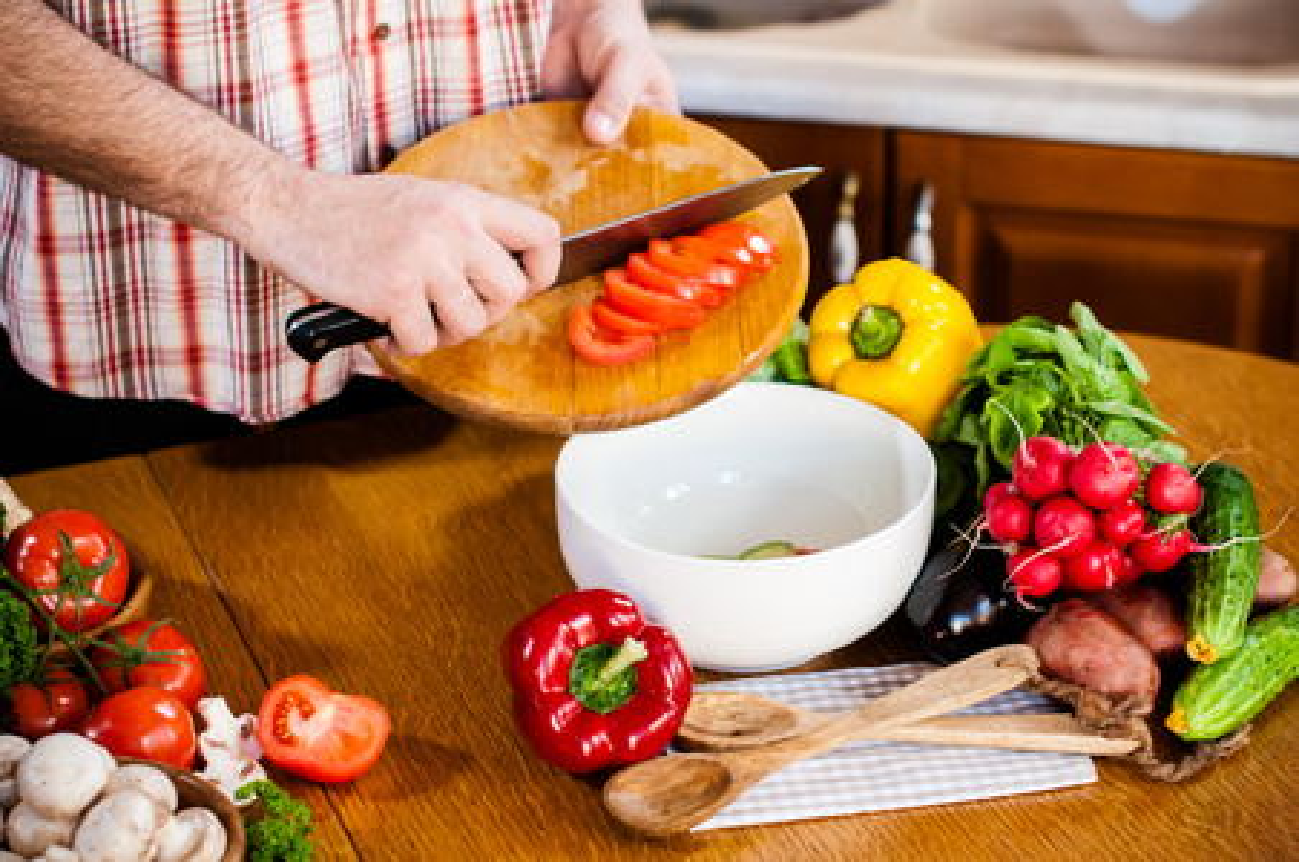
What's the range from the camera to the wooden spoon at (964,734)? In this image, the depth of the wooden spoon at (964,734) is roughly 1.24 metres.
Give the depth of the red bell pepper at (596,682) relative to the camera. Measured from the camera, the red bell pepper at (596,682) is 1.23 metres away.
What is the distance between the camera and the cucumber at (1222,564)? The cucumber at (1222,564) lies at roughly 1.28 metres from the camera.
Find the depth of the kitchen knife. The distance from the camera to the kitchen knife comes out to 1.40 metres.
From where this photo was taken, how far away is the white ceramic bowl at (745,507)? The white ceramic bowl at (745,507) is at a depth of 1.44 metres.
Say the depth of the spot at (688,176). The depth at the spot at (688,176) is 1.50 metres.
